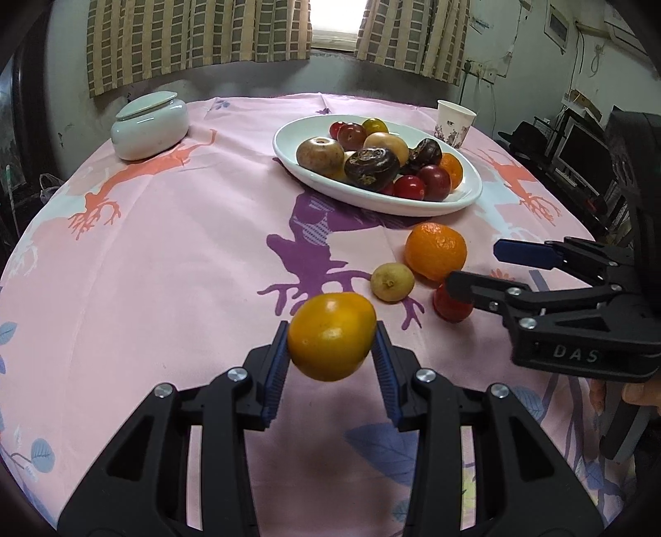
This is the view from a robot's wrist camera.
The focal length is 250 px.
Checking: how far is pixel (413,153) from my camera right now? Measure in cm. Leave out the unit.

25.8

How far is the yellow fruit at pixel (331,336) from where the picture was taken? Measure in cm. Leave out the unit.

9.4

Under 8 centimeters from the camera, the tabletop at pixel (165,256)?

no

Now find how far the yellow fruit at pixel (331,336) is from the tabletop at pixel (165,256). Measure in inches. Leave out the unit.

6.2

